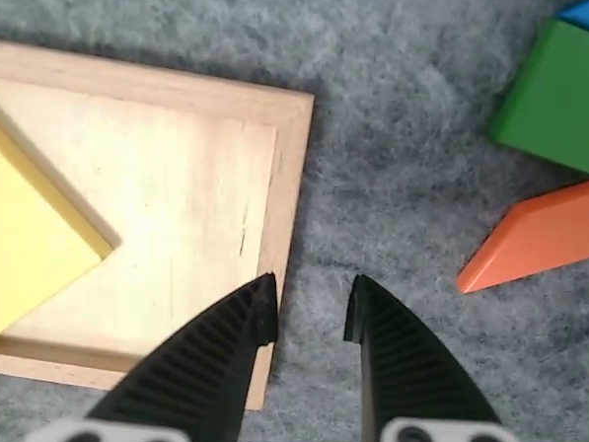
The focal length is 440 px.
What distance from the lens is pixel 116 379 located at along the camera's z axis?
0.576ft

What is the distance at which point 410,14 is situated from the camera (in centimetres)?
13.0

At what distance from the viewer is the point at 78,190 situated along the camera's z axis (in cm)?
15.4

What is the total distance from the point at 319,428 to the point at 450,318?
75 mm

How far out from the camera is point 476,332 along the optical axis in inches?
6.66

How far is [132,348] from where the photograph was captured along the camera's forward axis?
0.581ft

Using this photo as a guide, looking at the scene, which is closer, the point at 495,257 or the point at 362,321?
the point at 362,321

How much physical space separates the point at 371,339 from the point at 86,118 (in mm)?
111

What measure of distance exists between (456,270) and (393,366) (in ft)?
0.248

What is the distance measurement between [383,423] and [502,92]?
105mm

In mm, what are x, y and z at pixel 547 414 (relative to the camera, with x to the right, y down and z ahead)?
(104, 80, 181)

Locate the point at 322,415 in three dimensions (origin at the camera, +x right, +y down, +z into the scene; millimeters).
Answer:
(12, 82, 189)

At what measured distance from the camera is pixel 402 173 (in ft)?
0.482

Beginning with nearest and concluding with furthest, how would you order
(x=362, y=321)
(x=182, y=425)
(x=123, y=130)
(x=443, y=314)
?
(x=182, y=425), (x=362, y=321), (x=123, y=130), (x=443, y=314)

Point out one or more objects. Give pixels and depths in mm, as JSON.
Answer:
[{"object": "green block", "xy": [559, 95], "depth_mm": 126}, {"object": "yellow triangle", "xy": [27, 239], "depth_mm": 153}, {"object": "wooden tray", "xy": [291, 169], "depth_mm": 140}]

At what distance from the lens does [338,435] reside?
192 mm

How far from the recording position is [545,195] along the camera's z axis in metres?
0.144

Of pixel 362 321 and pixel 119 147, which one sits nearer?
pixel 362 321
